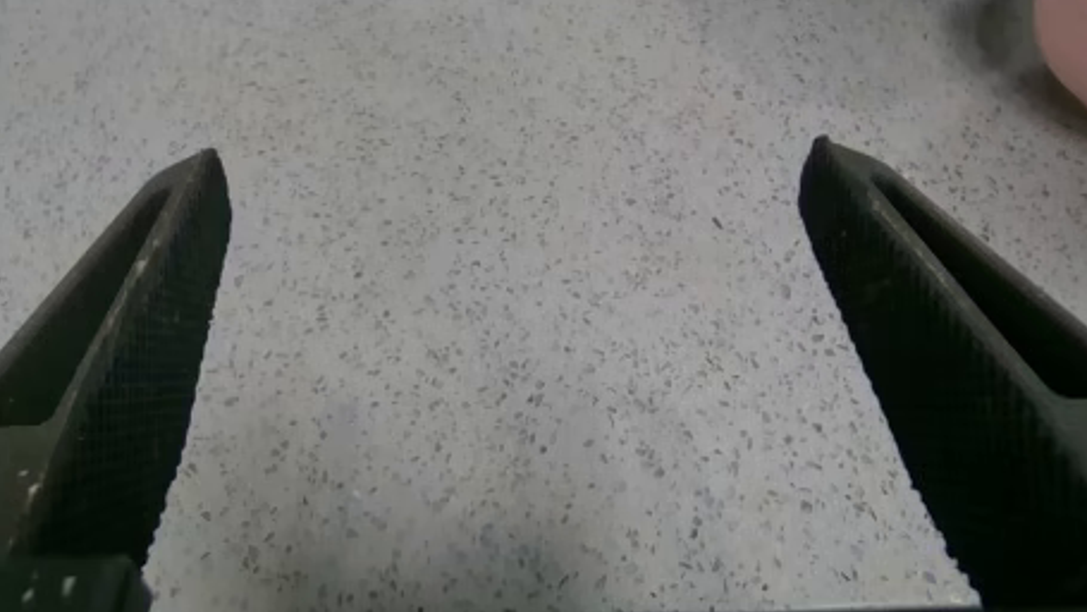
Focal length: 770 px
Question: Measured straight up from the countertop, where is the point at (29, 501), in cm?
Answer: 17.7

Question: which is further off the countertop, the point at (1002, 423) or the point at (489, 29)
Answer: point at (1002, 423)

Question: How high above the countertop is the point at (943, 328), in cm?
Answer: 16.8

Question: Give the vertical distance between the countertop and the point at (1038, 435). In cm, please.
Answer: 17.3

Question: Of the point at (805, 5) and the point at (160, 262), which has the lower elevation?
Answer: point at (805, 5)

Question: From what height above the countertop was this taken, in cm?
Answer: 24.2

